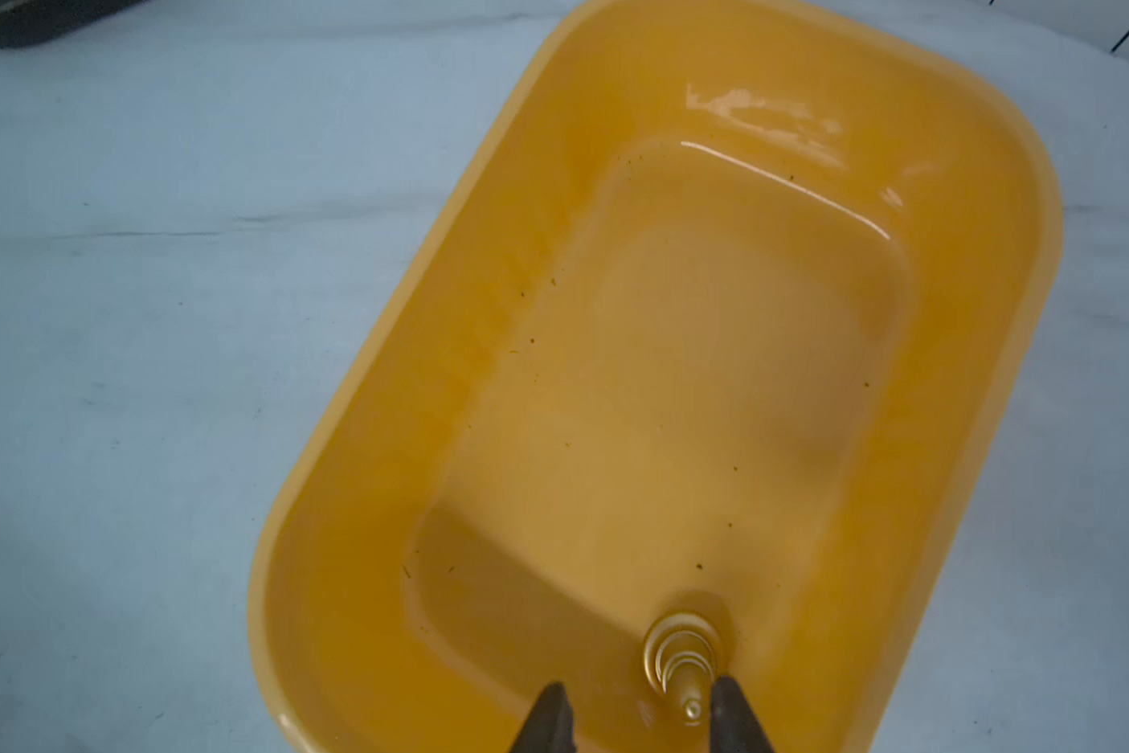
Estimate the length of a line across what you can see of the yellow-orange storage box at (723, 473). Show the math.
Physical span ≈ 17.1 cm
Endpoints: (373, 330), (943, 563)
Apparent span = √((943 − 373)² + (563 − 330)²) = 616 px
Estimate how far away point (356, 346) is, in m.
0.233
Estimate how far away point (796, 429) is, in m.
0.210
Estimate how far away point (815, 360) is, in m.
0.215
